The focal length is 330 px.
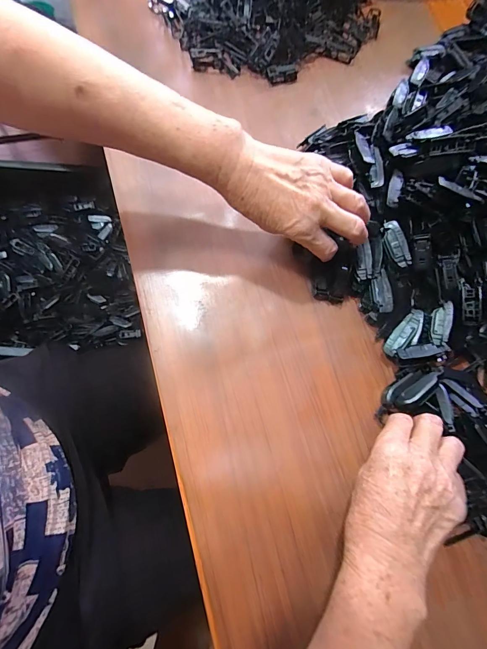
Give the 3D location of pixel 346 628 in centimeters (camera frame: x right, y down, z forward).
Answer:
(6.5, 19.2, 20.7)

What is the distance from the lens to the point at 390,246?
33.8 cm

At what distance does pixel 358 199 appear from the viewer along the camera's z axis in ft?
0.946

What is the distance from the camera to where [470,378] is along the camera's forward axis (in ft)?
1.121

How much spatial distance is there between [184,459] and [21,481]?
0.157 m

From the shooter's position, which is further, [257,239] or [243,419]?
[257,239]

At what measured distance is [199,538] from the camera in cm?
30.7

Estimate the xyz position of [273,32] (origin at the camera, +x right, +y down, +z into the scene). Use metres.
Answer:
(0.038, -0.371, 0.416)

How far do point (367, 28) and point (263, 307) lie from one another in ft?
1.445

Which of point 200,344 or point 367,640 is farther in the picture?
point 200,344

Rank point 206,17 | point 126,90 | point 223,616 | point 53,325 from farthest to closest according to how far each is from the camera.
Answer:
point 53,325 → point 206,17 → point 223,616 → point 126,90

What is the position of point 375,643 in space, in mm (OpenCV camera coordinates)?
(81, 195, 200)

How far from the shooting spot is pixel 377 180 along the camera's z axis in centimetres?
35.3

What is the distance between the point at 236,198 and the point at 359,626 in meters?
0.318

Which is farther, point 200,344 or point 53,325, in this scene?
point 53,325

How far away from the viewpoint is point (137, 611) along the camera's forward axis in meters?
0.383

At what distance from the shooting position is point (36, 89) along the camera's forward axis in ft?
0.719

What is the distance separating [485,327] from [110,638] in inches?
21.19

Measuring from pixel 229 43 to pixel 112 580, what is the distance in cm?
68.5

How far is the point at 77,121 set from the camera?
23.8 centimetres

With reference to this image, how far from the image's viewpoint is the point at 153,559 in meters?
0.404

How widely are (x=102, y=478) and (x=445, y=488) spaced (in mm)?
396

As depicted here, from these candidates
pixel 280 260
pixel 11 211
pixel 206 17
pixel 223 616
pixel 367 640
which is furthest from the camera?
pixel 11 211
